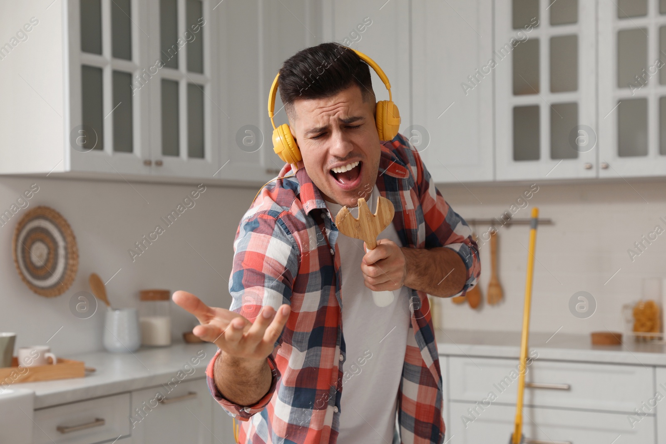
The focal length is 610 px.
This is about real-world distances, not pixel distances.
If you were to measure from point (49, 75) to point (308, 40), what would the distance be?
1.32 metres

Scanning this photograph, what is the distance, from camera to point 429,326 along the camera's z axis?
125 centimetres

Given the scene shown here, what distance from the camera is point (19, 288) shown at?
2318 mm

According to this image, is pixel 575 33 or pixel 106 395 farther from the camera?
pixel 575 33

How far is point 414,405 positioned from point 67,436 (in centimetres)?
122

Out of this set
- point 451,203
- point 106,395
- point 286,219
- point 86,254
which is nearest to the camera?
point 286,219

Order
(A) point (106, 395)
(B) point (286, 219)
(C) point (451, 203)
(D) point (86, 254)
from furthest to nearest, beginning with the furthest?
(C) point (451, 203), (D) point (86, 254), (A) point (106, 395), (B) point (286, 219)

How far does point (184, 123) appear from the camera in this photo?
2.53 meters

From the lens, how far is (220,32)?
2.66m

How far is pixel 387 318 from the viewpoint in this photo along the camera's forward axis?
122 centimetres

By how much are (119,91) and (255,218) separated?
4.73 feet

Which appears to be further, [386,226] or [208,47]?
[208,47]

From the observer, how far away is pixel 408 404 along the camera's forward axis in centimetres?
125

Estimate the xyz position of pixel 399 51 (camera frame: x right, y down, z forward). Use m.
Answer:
(0.32, -0.81, 2.93)

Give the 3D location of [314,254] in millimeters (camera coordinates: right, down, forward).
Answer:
(-34, 58, 1098)

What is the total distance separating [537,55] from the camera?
107 inches

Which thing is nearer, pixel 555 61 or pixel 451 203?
pixel 555 61

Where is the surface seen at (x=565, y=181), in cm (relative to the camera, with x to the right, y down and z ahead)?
(104, -18, 275)

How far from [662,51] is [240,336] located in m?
2.45

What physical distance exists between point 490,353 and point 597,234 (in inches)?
33.0

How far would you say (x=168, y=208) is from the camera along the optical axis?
2887mm

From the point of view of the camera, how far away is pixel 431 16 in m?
2.87

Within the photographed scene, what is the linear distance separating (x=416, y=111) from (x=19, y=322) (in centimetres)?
191
